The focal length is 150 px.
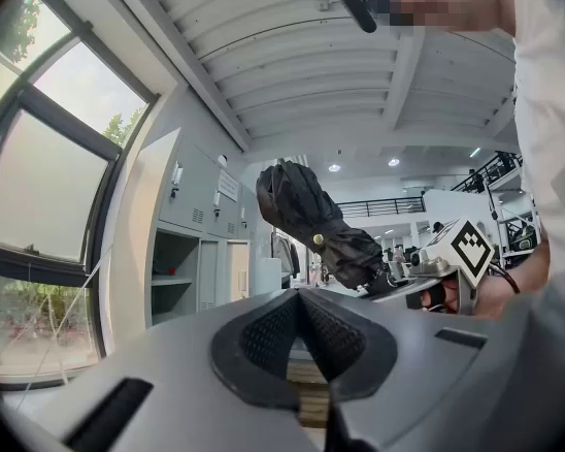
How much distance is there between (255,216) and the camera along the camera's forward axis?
54.60 inches

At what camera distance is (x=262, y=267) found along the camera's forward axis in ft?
4.90

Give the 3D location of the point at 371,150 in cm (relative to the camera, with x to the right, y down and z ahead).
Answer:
(297.3, -253.0, 438.8)

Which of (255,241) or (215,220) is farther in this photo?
(255,241)

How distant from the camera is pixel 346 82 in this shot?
1141 mm

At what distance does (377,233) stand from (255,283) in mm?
6449

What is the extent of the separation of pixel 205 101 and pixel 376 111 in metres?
1.99

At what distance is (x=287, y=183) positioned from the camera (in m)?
0.20

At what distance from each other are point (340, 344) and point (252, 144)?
2395mm

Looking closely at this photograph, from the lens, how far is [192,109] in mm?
1155

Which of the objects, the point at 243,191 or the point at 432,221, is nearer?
the point at 243,191

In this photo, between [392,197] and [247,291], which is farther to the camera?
[392,197]

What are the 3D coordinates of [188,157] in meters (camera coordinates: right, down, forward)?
(-0.478, -0.337, 0.680)

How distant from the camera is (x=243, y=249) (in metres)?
0.79

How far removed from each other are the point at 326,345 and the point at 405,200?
7.81 metres

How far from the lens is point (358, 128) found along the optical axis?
1642 mm

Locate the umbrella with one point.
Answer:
(316, 225)

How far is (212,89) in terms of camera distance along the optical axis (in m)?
1.19
